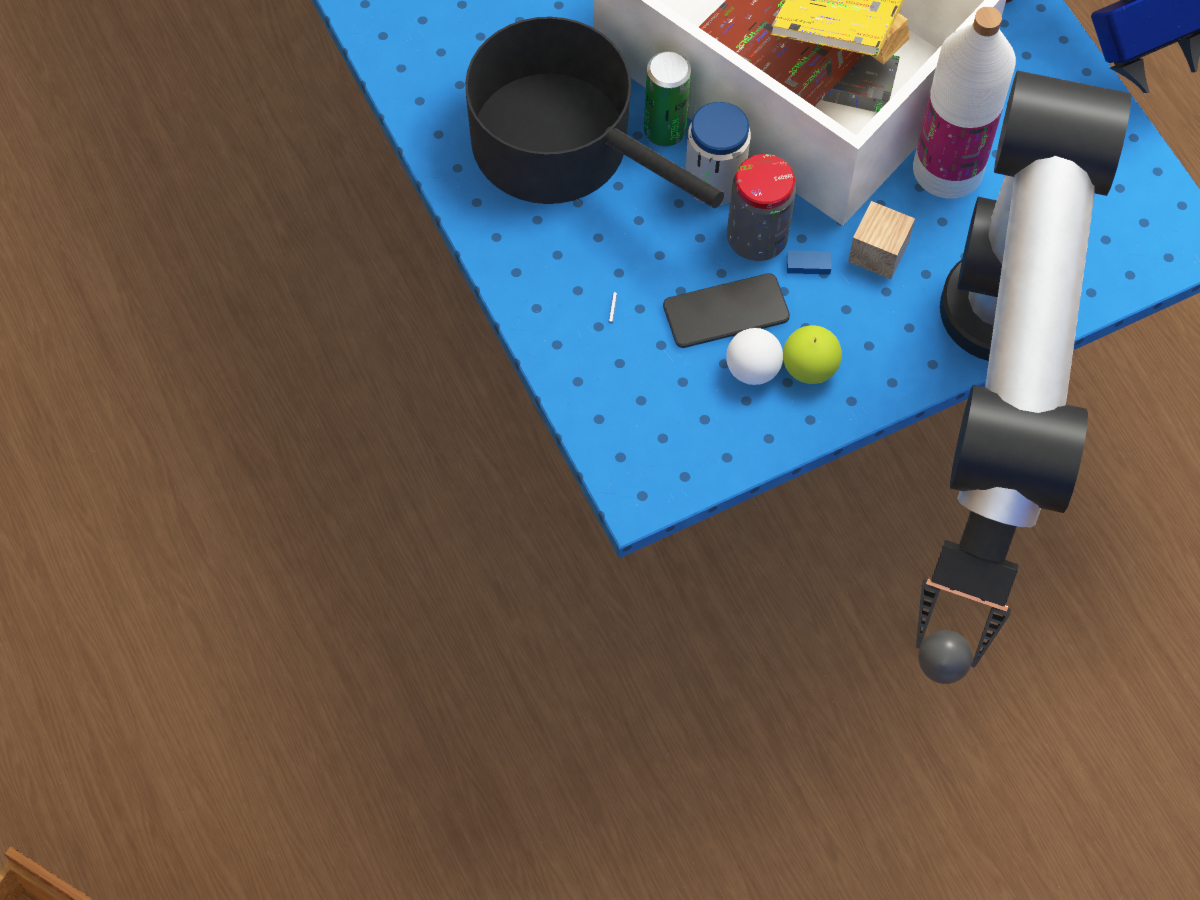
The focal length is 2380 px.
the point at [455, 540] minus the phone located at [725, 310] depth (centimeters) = 56
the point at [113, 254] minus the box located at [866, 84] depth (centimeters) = 65
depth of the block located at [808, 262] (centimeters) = 288
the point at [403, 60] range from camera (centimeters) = 302
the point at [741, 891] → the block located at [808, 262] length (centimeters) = 88
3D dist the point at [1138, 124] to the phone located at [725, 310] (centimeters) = 59
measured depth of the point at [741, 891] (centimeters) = 320
